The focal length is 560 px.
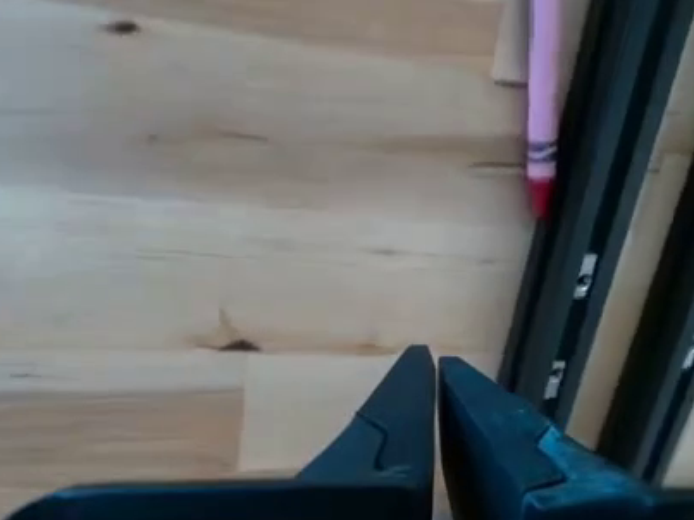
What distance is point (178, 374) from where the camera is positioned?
0.171 m

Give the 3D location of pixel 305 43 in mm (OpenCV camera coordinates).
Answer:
(-10, -55, 147)

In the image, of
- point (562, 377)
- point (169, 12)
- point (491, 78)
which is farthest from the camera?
point (562, 377)

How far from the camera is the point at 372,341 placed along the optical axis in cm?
18.1

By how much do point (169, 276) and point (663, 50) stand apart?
149mm

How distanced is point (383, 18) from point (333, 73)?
0.063 feet

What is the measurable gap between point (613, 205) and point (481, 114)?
1.87 inches

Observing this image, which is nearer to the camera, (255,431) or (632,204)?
(632,204)

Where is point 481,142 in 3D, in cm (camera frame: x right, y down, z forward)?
(4.0, -3.5, 16.5)

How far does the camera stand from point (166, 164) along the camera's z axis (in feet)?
0.494

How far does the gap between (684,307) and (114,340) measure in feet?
0.596

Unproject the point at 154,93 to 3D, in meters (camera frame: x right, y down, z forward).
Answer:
(-0.047, -0.041, 0.144)

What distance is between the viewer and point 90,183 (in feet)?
0.487

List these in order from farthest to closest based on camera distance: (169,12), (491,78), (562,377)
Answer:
1. (562,377)
2. (491,78)
3. (169,12)

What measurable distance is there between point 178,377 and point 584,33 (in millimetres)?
156

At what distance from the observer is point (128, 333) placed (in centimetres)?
16.4

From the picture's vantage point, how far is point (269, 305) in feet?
0.557

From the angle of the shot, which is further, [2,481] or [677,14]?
[2,481]

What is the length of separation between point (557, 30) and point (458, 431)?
0.120 metres

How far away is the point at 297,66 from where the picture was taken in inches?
5.84

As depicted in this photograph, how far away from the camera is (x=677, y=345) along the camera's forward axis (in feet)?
0.603

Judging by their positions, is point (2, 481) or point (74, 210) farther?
point (2, 481)

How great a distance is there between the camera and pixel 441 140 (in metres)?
0.162
